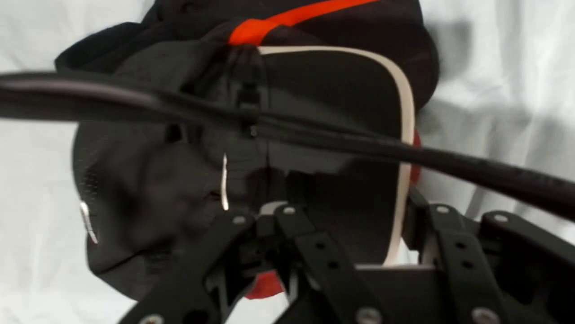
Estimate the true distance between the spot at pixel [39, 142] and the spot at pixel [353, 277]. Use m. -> 0.382 m.
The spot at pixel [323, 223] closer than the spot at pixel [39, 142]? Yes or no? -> Yes.
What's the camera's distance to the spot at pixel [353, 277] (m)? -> 0.082 m.
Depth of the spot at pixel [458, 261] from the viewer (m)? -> 0.091 m.
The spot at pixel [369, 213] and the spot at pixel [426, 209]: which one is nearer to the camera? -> The spot at pixel [426, 209].
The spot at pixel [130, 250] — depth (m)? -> 0.200 m.
